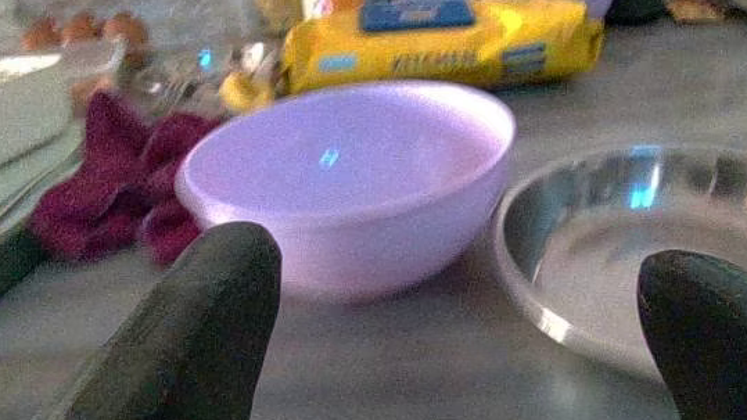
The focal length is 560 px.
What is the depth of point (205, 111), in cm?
40.9
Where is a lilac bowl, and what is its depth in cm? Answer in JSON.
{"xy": [347, 179], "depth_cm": 28.4}
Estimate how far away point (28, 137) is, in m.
0.37
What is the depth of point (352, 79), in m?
0.41
